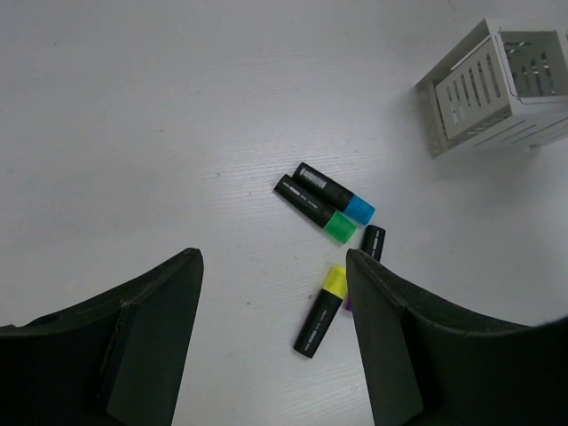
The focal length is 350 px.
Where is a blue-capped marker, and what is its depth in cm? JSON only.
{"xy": [314, 181], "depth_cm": 40.3}
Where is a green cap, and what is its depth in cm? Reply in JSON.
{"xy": [340, 228], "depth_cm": 39.9}
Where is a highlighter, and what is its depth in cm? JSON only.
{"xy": [328, 302], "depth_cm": 38.2}
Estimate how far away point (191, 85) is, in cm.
40.7
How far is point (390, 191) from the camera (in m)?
0.436
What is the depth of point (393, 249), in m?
0.424
